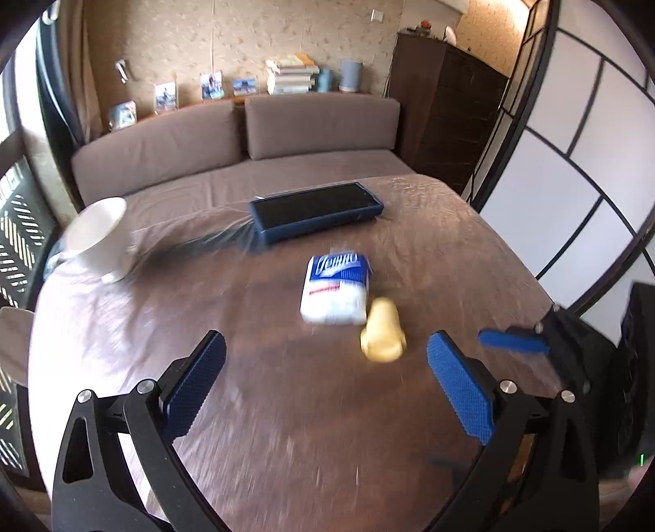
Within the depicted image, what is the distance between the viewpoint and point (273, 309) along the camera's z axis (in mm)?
214

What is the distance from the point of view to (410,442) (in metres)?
0.149

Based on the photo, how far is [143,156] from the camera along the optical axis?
0.887 m

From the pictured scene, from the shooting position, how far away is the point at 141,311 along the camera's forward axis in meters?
0.192

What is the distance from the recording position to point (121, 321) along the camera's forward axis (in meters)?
0.181

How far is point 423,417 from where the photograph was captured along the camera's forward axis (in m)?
0.163

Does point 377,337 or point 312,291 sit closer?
point 377,337

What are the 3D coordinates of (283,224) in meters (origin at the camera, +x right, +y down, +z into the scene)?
(-0.043, -0.046, 0.258)

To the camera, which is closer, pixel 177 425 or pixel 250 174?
pixel 177 425

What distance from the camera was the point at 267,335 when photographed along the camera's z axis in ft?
0.648

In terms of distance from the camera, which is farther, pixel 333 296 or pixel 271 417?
pixel 333 296

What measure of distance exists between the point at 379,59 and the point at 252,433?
1.916 meters

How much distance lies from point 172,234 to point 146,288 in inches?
3.01

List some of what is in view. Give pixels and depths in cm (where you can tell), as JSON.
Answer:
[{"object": "long dark blue flat case", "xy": [315, 212], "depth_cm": 27.5}, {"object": "large white ceramic mug", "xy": [98, 240]}]

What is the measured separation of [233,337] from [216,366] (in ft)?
0.334

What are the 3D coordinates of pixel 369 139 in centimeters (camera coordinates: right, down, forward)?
(27.6, -78.5, 137.3)

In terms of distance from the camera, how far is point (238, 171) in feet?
3.693

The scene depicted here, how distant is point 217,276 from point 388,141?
5.083 feet
